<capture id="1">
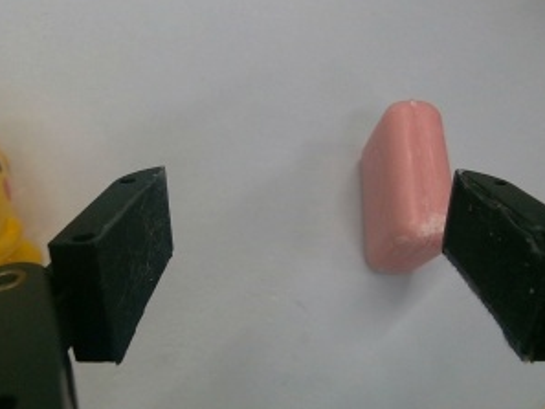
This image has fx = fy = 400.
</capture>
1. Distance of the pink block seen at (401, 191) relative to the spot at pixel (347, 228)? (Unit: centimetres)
5.1cm
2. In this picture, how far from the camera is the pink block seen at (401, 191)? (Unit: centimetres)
17.6cm
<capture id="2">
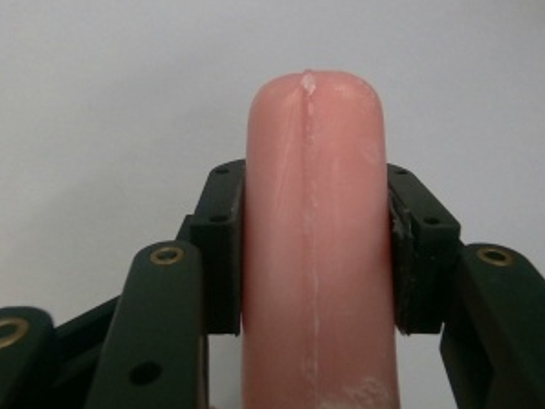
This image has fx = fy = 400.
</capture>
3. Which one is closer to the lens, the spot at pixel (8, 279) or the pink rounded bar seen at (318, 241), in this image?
the pink rounded bar seen at (318, 241)
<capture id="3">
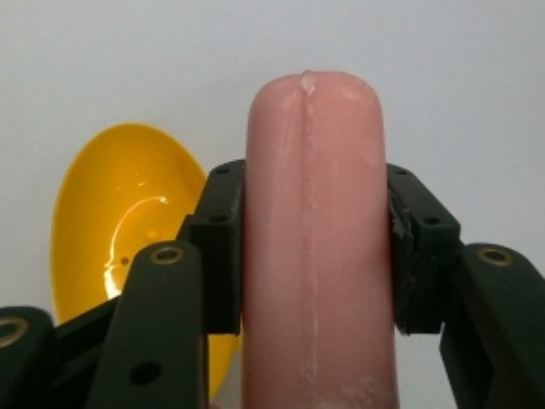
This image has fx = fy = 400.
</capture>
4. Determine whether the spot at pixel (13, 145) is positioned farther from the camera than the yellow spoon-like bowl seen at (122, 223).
yes
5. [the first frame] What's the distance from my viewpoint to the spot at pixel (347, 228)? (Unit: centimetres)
22.1cm
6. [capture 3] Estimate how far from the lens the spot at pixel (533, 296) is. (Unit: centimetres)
6.4cm
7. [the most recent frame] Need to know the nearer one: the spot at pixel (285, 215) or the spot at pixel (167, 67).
the spot at pixel (285, 215)
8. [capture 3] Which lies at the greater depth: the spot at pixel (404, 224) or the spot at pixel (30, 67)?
the spot at pixel (30, 67)
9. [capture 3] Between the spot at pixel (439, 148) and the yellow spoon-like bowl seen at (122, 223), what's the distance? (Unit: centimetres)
19.6cm
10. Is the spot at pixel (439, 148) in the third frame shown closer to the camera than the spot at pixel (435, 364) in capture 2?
no
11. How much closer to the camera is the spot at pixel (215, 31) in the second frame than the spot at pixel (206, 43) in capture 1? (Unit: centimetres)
4.5cm
